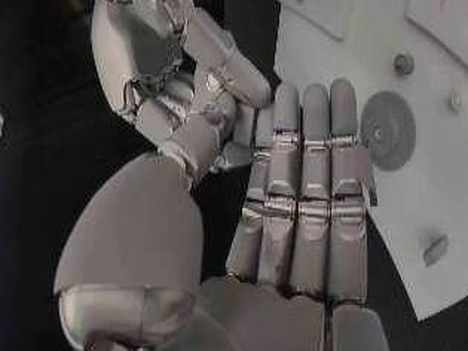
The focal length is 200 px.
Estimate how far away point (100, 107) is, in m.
1.00
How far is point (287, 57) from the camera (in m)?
0.31
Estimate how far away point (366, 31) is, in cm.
15.0
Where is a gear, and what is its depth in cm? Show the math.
Position in the image: (388, 125)
Endpoints: (388, 91), (388, 170)
Span in the image = 170 − 91 = 79 px
Actual span ≈ 5.7 cm
Distance = focal length × actual span / span in the image = 200 × 5.7 / 79 = 14.4 cm
